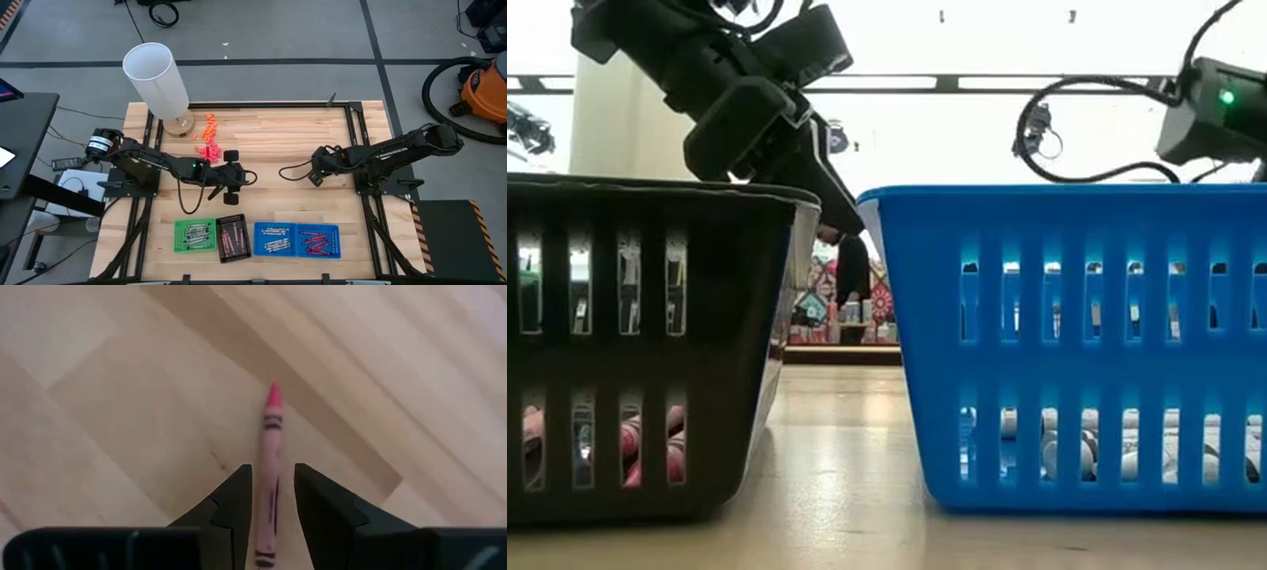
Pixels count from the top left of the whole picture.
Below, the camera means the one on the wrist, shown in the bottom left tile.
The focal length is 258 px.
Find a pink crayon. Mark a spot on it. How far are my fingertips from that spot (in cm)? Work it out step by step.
Where the fingertips would meet: pixel (276, 472), depth ~ 10.9 cm
Pink crayon: pixel (272, 471), depth ~ 11.9 cm
Forward = object depth - fingertip depth = 11.9 - 10.9 = 1.0 cm
Right of the fingertips ~ -0.1 cm
Down from the fingertips ~ 0.1 cm
Total distance = sqrt(forward**2 + right**2 + down**2) = sqrt(1.0**2 + (-0.1)**2 + 0.1**2) = 1.0 cm
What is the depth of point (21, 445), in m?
0.116
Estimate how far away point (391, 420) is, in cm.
12.6
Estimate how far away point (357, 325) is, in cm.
13.1
